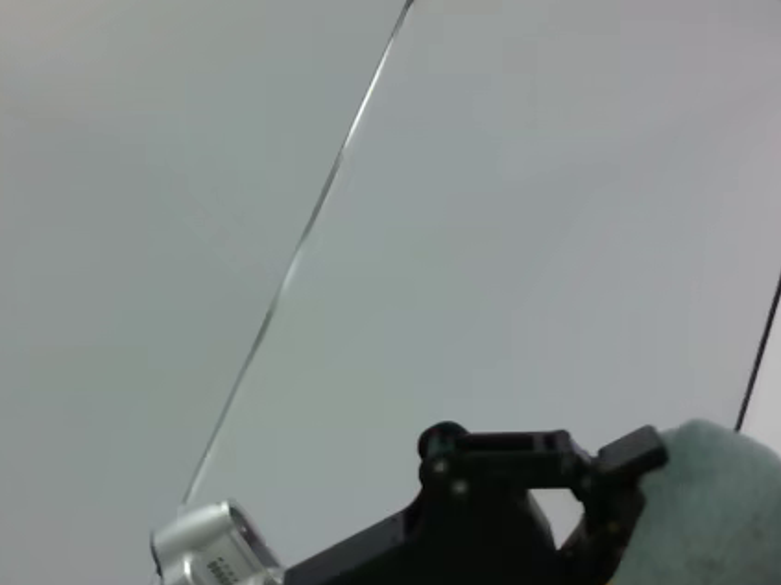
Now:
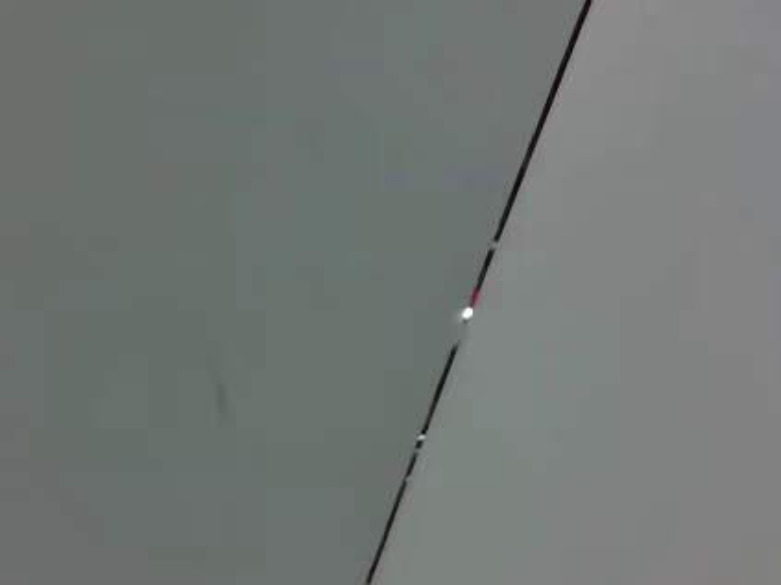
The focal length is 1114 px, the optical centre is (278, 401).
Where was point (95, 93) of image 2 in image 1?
[369, 344]
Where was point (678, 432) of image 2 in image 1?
out of view
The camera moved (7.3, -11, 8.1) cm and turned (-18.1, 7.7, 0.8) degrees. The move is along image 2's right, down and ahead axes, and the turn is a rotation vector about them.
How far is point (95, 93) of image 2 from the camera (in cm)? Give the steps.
In image 1: (369, 344)
Lens distortion: small
Without the rotation = (369, 344) rotated by (18.1, -7.7, -0.8) degrees = (215, -28)
Shift in y = -28 - 93 = -121 px
Pixels from centre = -28 - 401 = -429 px
Depth = (focal length · move down - pixels from centre · move ahead) / shift = (1114 · (-11) - (-429) · 8.1) / (-121) = (-12254 - (-3474.9)) / (-121) = -8779.1 / (-121) = 72.6 cm
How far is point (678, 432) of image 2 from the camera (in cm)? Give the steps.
In image 1: out of view, so can't triangulate
Depth by eye ≈ 73.2 cm
